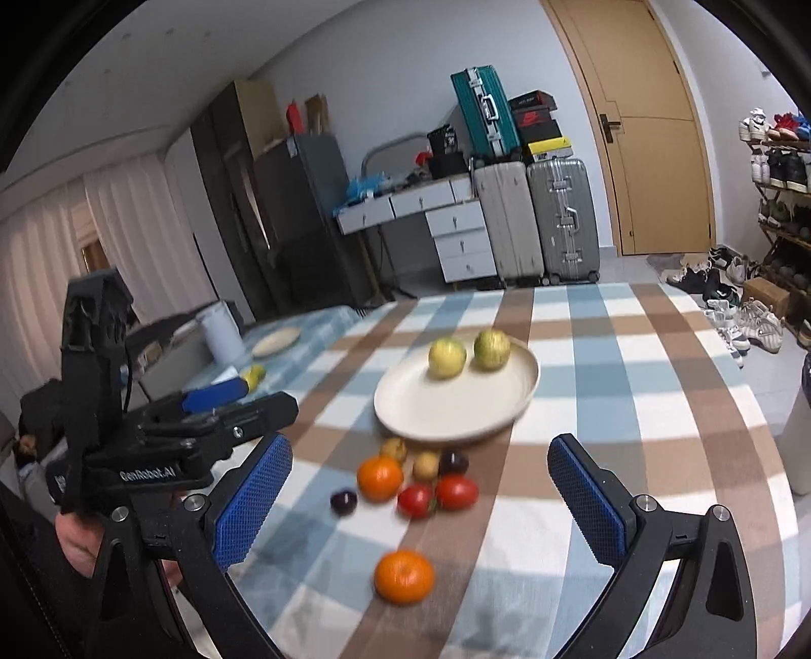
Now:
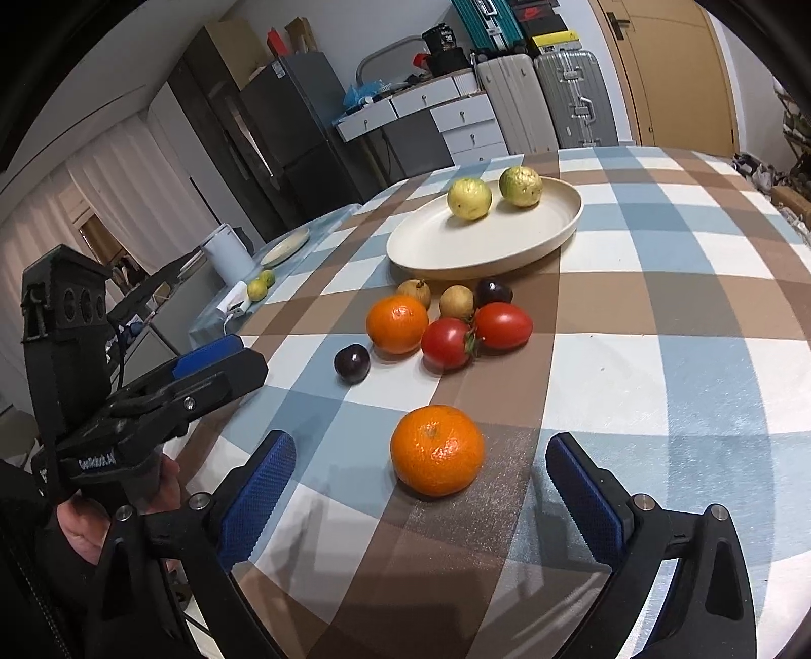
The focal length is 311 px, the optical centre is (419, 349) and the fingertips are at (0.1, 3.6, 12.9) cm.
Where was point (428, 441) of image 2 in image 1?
[398, 573]
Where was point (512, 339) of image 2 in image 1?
[462, 503]
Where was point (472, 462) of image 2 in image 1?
[426, 585]
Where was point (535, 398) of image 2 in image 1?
[474, 546]
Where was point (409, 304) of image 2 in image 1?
[390, 467]
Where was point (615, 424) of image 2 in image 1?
[527, 567]
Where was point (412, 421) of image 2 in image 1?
[388, 560]
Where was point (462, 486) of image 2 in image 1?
[419, 599]
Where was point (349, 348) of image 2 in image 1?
[342, 493]
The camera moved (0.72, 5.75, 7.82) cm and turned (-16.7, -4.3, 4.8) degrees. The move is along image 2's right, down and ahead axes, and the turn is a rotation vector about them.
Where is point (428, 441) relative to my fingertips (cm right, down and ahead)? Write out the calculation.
Same point in image 1: (398, 573)
Lens distortion: too large to triangulate
Estimated depth ≈ 13.0 cm
Right of the camera ≈ 0.4 cm
Down from the camera ≈ 4.0 cm
Offset = (right, down, depth) - fingertips = (0.4, 4.0, 13.0) - (0.1, 3.6, 12.9) = (0.3, 0.4, 0.1) cm
Is that point where the fingertips would close? yes
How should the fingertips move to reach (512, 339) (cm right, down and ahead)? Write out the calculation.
Same point in image 1: (462, 503)
Lens distortion: too large to triangulate
Estimated depth ≈ 17.6 cm
Right of the camera = (x - centre x) * depth / focal length = (512 - 419) * 17.6 / 311 = 5.3 cm
Down from the camera = (y - centre y) * depth / focal length = (339 - 349) * 17.6 / 311 = -0.6 cm
Offset = (right, down, depth) - fingertips = (5.3, -0.6, 17.6) - (0.1, 3.6, 12.9) = (5.2, -4.2, 4.7) cm
Is that point where the fingertips would close? no
